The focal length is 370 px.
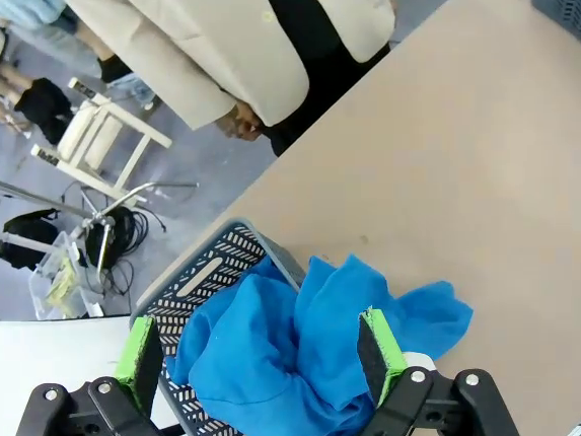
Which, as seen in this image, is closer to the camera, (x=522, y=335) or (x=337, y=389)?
(x=337, y=389)

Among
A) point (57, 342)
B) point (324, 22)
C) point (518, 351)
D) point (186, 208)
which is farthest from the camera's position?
point (186, 208)

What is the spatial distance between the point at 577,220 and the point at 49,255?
8.033 ft

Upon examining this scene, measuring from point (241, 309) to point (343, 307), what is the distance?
0.10 metres

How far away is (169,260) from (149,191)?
0.41m

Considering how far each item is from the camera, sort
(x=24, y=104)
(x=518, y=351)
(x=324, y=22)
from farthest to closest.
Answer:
1. (x=24, y=104)
2. (x=324, y=22)
3. (x=518, y=351)

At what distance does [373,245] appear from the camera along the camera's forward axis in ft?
1.56

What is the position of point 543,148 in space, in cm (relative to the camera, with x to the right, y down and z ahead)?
(34.9, -9.5, 41.5)

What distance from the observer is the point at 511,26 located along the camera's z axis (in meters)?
0.47

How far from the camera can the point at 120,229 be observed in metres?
1.81

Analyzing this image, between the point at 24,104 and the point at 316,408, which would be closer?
the point at 316,408

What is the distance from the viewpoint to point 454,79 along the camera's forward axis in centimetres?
48.5

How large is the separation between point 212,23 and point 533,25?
52.1 cm

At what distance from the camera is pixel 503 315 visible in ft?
1.29

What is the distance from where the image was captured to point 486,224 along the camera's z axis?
42.8 centimetres

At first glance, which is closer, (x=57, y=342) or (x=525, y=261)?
(x=525, y=261)

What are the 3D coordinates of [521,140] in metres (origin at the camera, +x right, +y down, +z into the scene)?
(0.319, -0.107, 0.430)

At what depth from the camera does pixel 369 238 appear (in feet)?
1.58

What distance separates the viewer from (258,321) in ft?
1.16

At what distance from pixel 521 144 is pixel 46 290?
236.7cm

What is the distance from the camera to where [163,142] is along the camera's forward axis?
1.80 meters

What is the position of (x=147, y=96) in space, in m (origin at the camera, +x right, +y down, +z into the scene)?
(-0.801, -0.688, 1.894)

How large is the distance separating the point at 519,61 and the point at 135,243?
5.887ft
